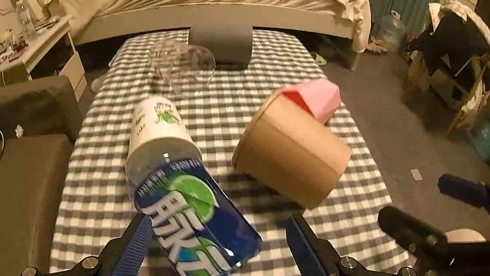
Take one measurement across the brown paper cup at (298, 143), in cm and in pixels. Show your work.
Real size: about 7.2 cm
Opposite edges: (270, 187), (315, 119)
Size in the image = sqrt((315 - 270)^2 + (187 - 119)^2) = 82 px
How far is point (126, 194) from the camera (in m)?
0.22
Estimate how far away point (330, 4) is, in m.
0.98
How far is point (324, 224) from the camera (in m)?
0.21
